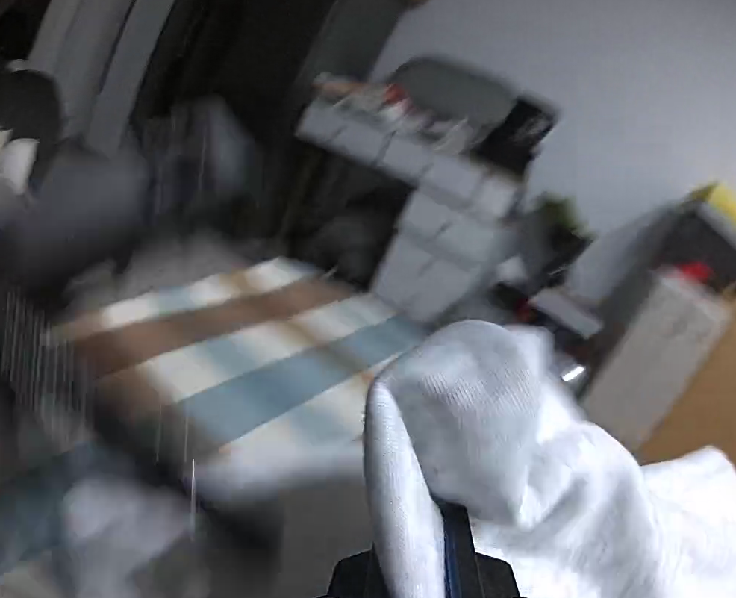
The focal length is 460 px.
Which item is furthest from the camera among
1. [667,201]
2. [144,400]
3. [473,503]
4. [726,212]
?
[667,201]

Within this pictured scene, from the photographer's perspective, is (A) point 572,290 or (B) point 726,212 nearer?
(B) point 726,212

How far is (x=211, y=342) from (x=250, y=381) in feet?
0.24

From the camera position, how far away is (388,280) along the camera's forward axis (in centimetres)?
178.2

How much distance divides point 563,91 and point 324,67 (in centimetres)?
104.8

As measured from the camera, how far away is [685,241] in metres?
1.33

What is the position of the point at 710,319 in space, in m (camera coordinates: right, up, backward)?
(1.080, -0.009, -1.174)

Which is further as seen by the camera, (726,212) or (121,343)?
(726,212)

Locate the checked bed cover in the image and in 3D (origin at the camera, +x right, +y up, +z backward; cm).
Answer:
(261, 343), at (-12.4, -4.8, -52.5)

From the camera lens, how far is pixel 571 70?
1.76m

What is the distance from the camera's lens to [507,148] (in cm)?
156.9

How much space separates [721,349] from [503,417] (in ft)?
6.72

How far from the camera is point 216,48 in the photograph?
2.13 metres

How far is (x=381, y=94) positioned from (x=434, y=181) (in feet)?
1.81

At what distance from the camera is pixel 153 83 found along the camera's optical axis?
2.37 metres

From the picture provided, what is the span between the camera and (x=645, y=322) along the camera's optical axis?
127.9 centimetres

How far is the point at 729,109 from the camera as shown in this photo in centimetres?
143.1

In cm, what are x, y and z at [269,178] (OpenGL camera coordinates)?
(-44.1, 54.7, -198.6)
